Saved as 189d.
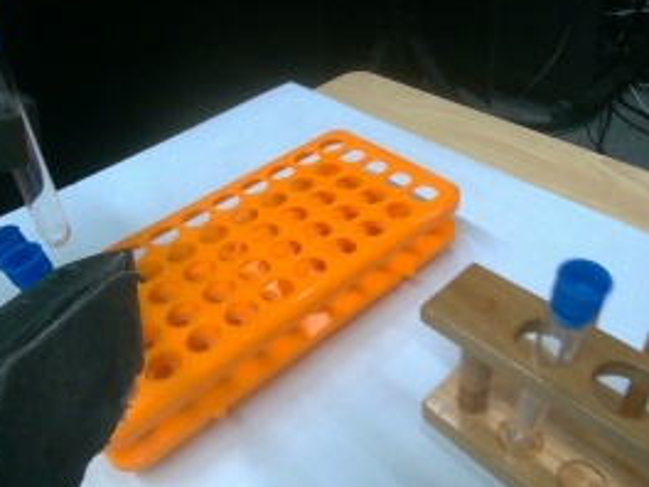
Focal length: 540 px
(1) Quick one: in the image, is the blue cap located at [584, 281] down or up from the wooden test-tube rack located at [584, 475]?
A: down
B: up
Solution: B: up
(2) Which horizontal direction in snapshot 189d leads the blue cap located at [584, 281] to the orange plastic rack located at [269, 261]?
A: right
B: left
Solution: B: left
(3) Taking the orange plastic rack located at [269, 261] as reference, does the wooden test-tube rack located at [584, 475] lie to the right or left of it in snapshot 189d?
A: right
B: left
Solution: A: right
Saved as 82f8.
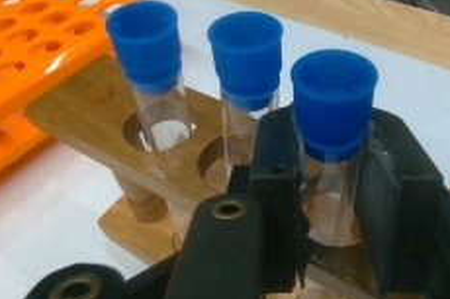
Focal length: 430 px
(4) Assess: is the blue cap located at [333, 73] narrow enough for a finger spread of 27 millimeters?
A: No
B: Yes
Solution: B: Yes
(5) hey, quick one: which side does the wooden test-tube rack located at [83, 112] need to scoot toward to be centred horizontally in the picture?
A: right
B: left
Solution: A: right
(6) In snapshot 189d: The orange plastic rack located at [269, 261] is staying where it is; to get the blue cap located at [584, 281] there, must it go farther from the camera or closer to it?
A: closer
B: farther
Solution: B: farther
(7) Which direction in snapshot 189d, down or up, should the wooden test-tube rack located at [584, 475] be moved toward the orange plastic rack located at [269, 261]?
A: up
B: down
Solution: A: up
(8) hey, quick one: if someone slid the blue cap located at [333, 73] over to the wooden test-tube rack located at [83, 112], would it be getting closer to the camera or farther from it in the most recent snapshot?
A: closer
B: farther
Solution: B: farther
